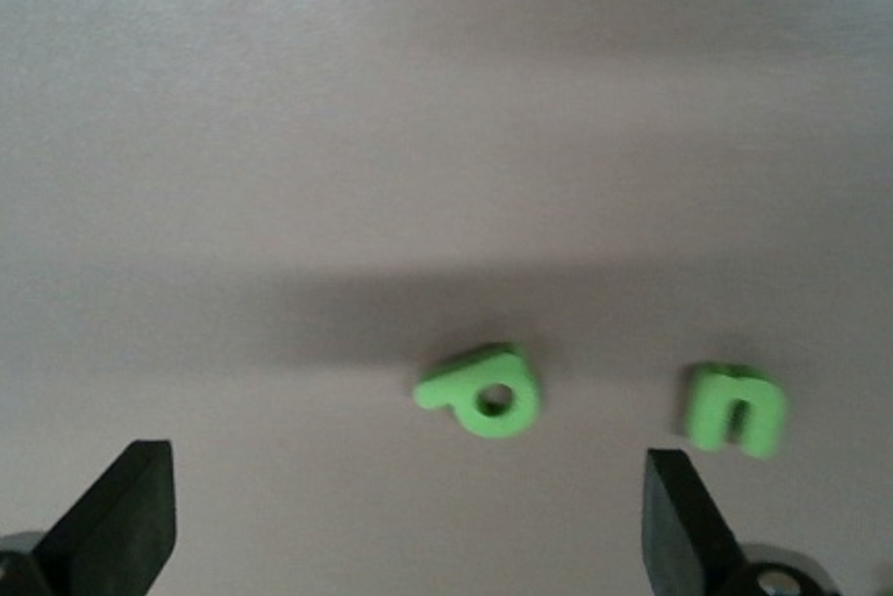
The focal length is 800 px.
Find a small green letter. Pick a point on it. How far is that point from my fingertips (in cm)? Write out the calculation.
Where the fingertips would meet: pixel (410, 486), depth ≈ 16.4 cm
Small green letter: pixel (487, 386), depth ≈ 23.3 cm
Ahead = object depth - fingertip depth = 23.3 - 16.4 = 6.9 cm
Right of the fingertips ≈ 1.8 cm
Down from the fingertips ≈ -0.3 cm
Distance = sqrt(ahead^2 + right^2 + down^2) = sqrt(6.9^2 + 1.8^2 + (-0.3)^2) = 7.1 cm
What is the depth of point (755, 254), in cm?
22.1
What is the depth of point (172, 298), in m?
0.232
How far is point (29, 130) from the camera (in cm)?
22.2
